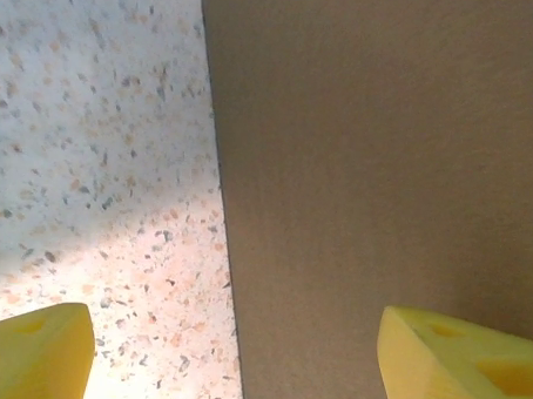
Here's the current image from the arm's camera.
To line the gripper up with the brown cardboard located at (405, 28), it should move 1.3in to the right and 2.2in up.
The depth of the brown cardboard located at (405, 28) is 3.6in.
